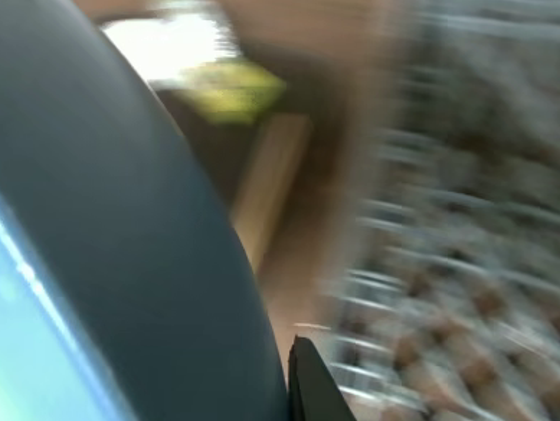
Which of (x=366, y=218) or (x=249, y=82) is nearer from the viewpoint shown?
(x=366, y=218)

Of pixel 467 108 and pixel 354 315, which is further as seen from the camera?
pixel 467 108

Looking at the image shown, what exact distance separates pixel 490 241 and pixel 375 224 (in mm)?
90

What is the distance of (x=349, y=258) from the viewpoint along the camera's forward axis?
1.308ft

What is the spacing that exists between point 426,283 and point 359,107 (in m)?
0.17

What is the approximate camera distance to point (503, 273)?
0.36 meters

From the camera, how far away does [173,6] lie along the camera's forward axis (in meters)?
0.52

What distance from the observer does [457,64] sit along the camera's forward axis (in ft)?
1.41

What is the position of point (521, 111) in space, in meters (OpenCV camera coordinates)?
(0.205, -0.084, 0.404)

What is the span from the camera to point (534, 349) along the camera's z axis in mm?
347

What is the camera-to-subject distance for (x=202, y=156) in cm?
45.0

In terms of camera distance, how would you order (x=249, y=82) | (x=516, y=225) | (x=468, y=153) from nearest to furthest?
(x=516, y=225) < (x=468, y=153) < (x=249, y=82)

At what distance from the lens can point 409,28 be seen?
462mm

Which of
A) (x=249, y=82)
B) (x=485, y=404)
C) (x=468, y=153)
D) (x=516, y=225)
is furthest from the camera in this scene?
(x=249, y=82)

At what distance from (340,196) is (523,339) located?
0.18 meters

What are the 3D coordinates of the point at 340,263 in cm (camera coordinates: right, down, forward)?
(5.1, 4.5, 40.0)

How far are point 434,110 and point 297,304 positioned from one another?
0.21 meters

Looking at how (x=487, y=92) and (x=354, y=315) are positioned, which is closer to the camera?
(x=354, y=315)

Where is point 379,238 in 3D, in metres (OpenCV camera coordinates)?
(0.082, 0.023, 0.394)

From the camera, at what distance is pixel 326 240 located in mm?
408

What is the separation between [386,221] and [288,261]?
89mm

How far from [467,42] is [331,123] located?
0.468 feet

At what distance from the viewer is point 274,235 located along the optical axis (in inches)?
16.28
